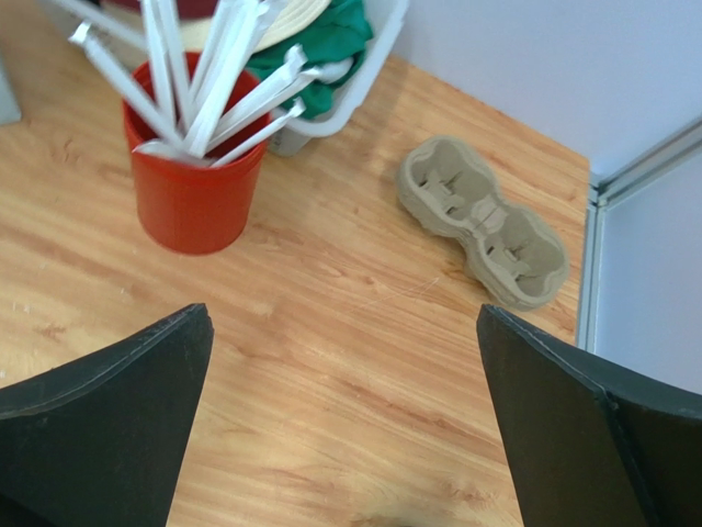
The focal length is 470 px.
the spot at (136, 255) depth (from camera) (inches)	17
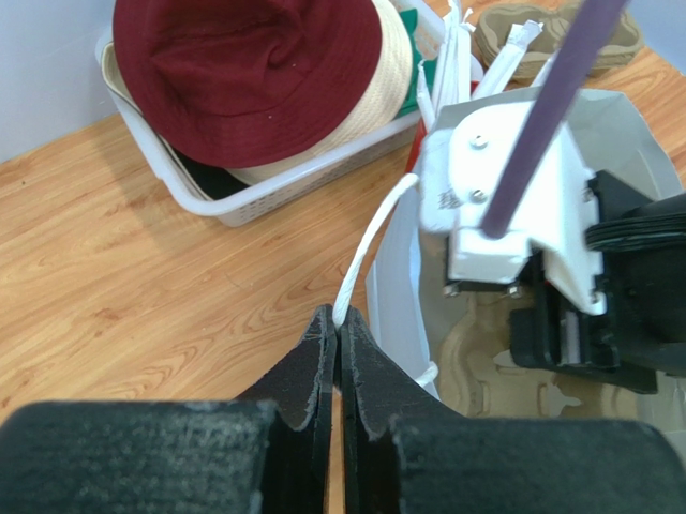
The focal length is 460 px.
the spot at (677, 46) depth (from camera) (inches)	28
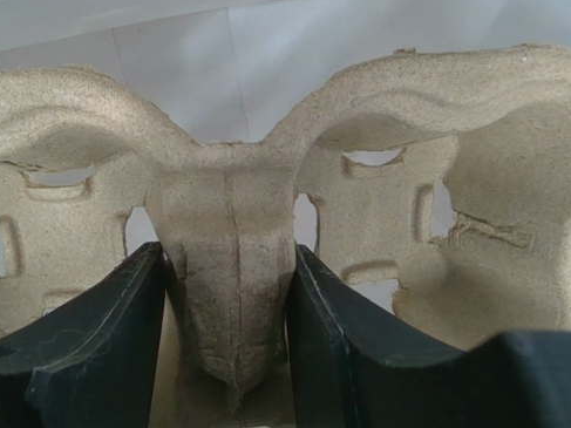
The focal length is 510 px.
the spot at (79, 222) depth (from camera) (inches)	6
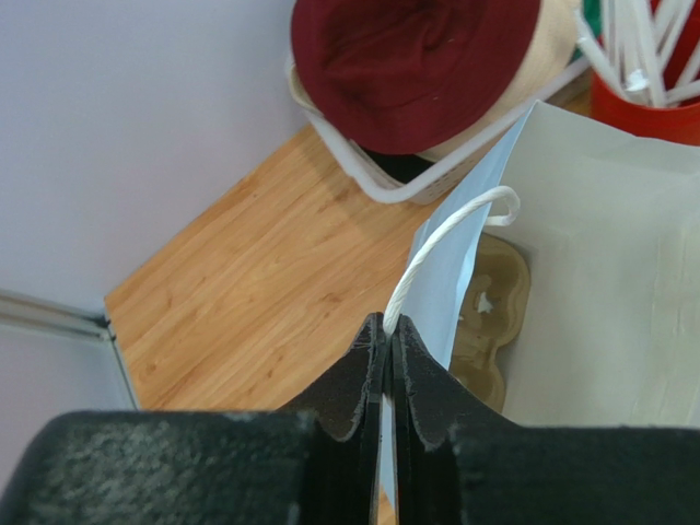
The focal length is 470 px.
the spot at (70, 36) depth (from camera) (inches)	18
